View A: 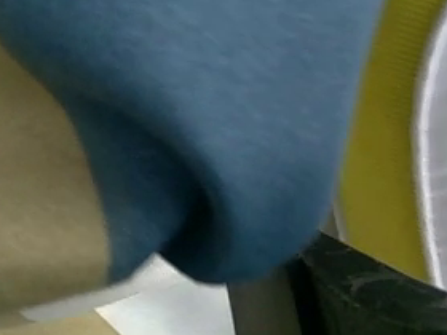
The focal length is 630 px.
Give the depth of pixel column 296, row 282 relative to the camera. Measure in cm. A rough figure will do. 10 centimetres.
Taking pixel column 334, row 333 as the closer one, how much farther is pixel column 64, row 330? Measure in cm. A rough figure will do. 11 centimetres.
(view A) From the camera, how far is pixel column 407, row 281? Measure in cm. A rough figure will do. 9 centimetres.
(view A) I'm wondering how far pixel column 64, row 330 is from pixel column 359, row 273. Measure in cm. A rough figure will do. 13 centimetres.
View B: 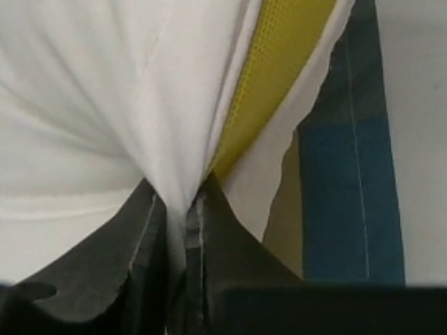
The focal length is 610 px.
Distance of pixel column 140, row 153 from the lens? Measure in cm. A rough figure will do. 13 centimetres.
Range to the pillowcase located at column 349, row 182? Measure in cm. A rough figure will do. 35 centimetres.
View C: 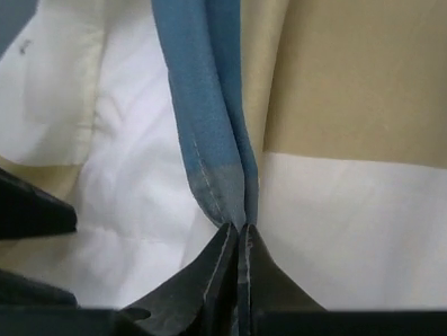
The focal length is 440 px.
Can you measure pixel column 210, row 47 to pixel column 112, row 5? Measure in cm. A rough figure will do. 7 centimetres.
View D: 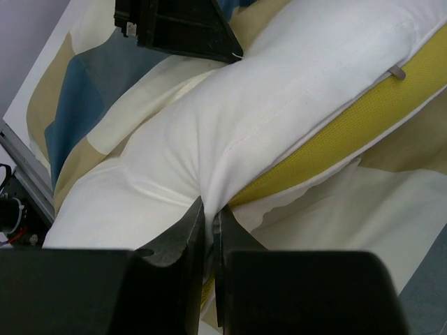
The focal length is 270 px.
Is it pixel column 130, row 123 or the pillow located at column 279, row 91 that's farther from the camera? Pixel column 130, row 123.
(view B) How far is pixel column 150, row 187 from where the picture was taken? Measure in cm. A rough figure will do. 13 centimetres.
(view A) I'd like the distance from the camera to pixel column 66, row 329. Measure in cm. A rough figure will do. 19 centimetres.
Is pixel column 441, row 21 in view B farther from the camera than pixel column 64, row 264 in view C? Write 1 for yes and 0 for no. 1
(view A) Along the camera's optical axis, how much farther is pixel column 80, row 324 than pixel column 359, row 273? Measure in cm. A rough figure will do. 10 centimetres.
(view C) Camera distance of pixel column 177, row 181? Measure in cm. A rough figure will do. 21 centimetres.
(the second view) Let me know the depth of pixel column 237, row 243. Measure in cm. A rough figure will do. 10 centimetres.
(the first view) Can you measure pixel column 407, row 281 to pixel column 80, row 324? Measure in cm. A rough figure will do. 13 centimetres.
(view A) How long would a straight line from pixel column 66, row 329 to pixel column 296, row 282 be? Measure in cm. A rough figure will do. 12 centimetres.
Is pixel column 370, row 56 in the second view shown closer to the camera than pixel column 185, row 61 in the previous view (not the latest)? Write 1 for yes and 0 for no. 0
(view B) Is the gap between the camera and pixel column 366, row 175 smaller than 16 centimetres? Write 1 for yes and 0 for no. 0
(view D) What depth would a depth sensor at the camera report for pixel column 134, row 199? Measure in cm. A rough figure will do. 18 centimetres.
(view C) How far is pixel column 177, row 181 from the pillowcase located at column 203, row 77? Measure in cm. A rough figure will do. 5 centimetres.
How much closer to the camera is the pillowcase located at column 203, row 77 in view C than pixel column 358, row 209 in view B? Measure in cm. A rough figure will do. 15 centimetres.
